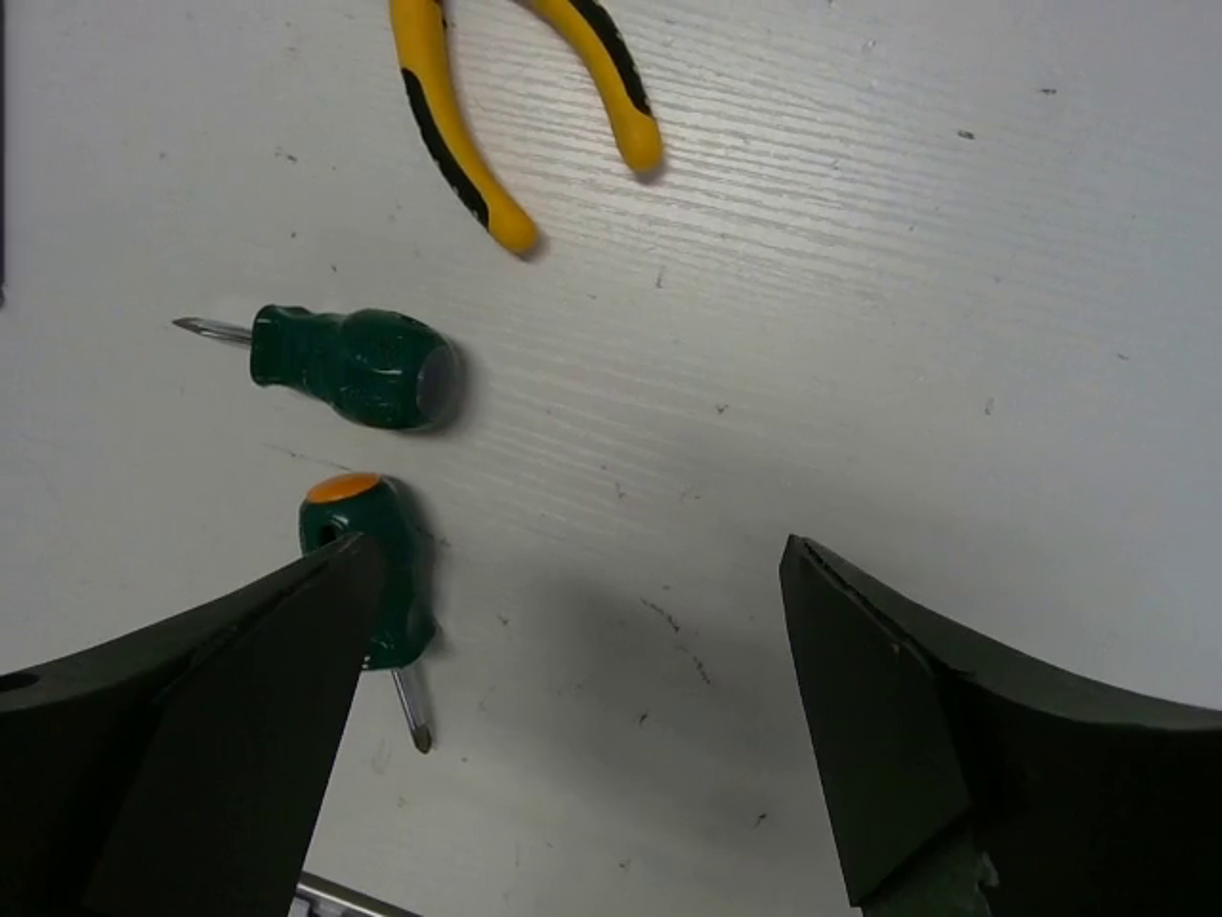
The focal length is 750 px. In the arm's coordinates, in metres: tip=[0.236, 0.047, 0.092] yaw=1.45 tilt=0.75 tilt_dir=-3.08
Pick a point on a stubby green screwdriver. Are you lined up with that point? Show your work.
Stubby green screwdriver: at (375, 363)
Going straight down, the gripper lands at: (634, 484)
Gap right in the picture ≈ -0.068 m
Gap up in the picture ≈ 0.036 m
Picture right, in the arm's axes = (cos(yaw), sin(yaw)) = (cos(1.45), sin(1.45)) = (0.121, 0.993)
Picture up, in the arm's axes = (-sin(yaw), cos(yaw)) = (-0.993, 0.121)
Move = gap right × picture right + gap up × picture up = -0.068 × (0.121, 0.993) + 0.036 × (-0.993, 0.121) = (-0.044, -0.063) m
New position = tip + move = (0.236, 0.047) + (-0.044, -0.063) = (0.192, -0.016) m
Distance to move = √((-0.044)² + (-0.063)²) = 0.077 m
Lined up (within 0.02 m)? 0.077 ≥ 0.02, so no
